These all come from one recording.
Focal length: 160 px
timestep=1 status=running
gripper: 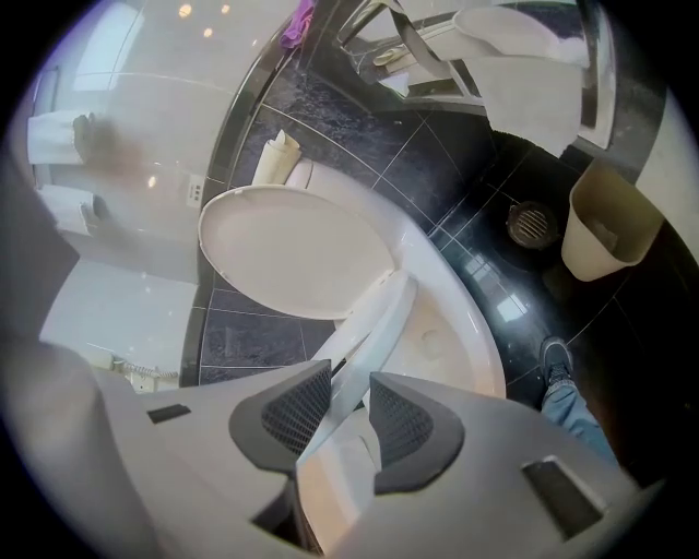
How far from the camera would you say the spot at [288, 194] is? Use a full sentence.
From the viewpoint of this photo, the spot at [288, 194] is 264 mm away.

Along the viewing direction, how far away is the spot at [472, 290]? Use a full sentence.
The spot at [472, 290] appears at a camera distance of 577 mm.

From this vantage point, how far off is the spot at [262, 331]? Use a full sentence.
From the lens, the spot at [262, 331] is about 638 mm away.

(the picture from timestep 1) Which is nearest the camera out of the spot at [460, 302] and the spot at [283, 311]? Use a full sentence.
Of the spot at [460, 302] and the spot at [283, 311], the camera is closer to the spot at [460, 302].

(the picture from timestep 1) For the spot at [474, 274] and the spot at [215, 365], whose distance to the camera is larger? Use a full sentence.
Of the two, the spot at [474, 274] and the spot at [215, 365], the farther is the spot at [474, 274].

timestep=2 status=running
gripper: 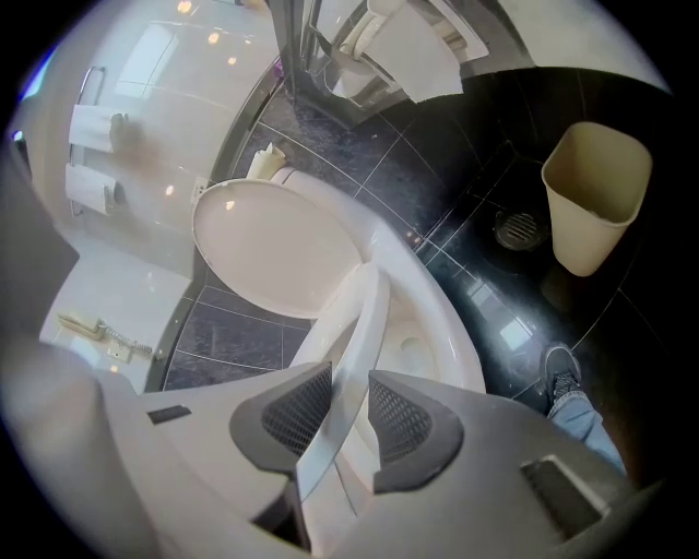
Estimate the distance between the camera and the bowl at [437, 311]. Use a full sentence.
The bowl at [437, 311] appears at a camera distance of 237 mm.

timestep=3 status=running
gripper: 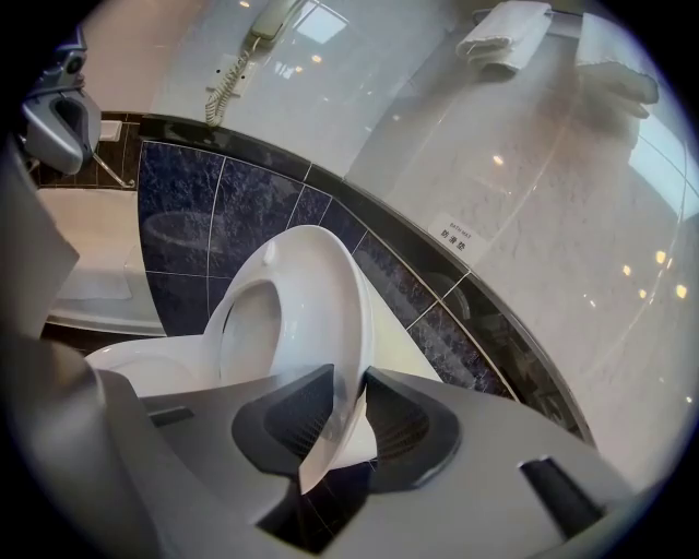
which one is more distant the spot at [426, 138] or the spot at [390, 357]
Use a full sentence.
Of the spot at [426, 138] and the spot at [390, 357], the camera is farther from the spot at [426, 138].

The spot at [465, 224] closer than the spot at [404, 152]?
yep

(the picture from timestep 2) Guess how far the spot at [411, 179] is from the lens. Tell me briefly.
The scene depth at the spot at [411, 179] is 552 mm.

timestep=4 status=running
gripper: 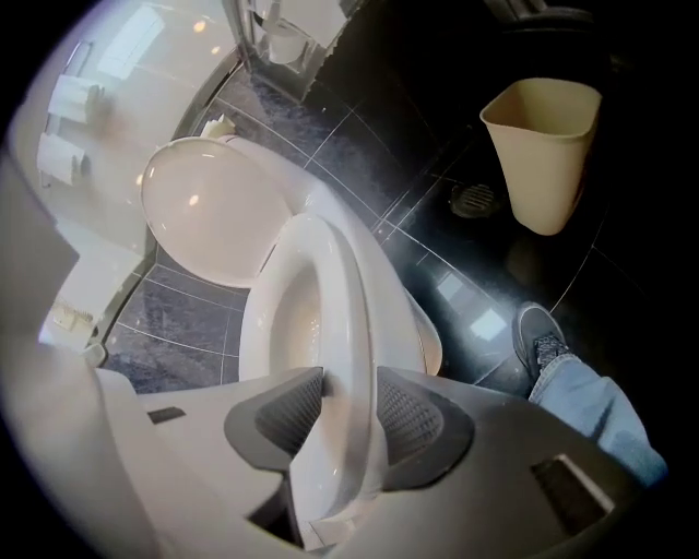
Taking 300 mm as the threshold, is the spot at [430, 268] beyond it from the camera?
yep

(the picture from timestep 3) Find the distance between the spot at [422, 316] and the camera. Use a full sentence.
The spot at [422, 316] lies at roughly 274 mm from the camera.

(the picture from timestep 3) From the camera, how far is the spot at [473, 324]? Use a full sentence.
Seen from the camera, the spot at [473, 324] lies at a depth of 207 mm.

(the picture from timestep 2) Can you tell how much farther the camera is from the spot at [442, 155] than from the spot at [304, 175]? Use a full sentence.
The distance from the camera to the spot at [442, 155] exceeds that to the spot at [304, 175] by 93 mm.

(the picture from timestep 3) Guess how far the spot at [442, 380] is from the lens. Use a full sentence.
The estimated depth of the spot at [442, 380] from the camera is 232 mm.

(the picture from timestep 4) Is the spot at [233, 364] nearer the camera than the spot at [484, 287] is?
nope

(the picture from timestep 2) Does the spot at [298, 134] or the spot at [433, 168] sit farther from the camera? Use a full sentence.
When the spot at [298, 134] and the spot at [433, 168] are compared by camera distance, the farther is the spot at [433, 168].

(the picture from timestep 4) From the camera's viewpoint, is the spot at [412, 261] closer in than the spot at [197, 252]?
nope

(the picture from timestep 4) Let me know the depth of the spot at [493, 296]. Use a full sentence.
Judging by eye, the spot at [493, 296] is 355 mm from the camera.

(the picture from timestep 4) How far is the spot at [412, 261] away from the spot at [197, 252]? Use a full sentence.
The 3D distance between the spot at [412, 261] and the spot at [197, 252] comes to 684 mm.

